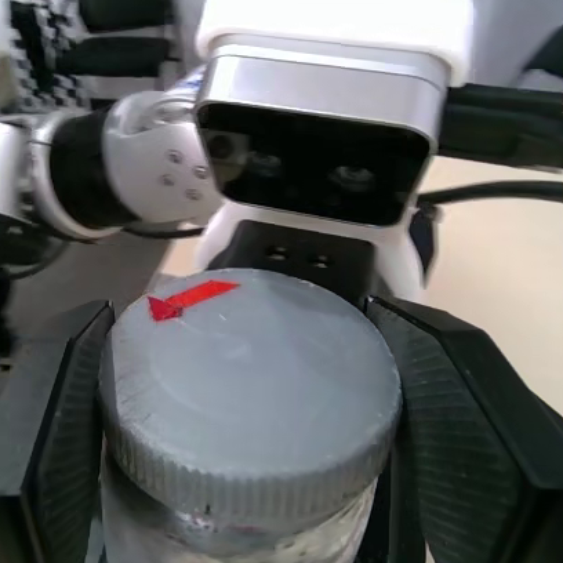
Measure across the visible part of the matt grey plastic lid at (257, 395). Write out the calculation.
Physical size ≈ 4.4 cm
Opposite edges: (102, 376), (398, 414)
Apparent size = √((398 − 102)² + (414 − 376)²) = 298 px
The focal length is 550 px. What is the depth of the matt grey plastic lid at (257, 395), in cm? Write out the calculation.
Distance = focal length × physical size / apparent size = 550 × 4.4 / 298 = 8.1 cm
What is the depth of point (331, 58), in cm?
9.3
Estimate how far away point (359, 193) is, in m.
0.111
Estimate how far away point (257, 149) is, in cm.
10.6
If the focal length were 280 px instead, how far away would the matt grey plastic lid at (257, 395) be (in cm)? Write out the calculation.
Distance = focal length × physical size / apparent size = 280 × 4.4 / 298 = 4.1 cm
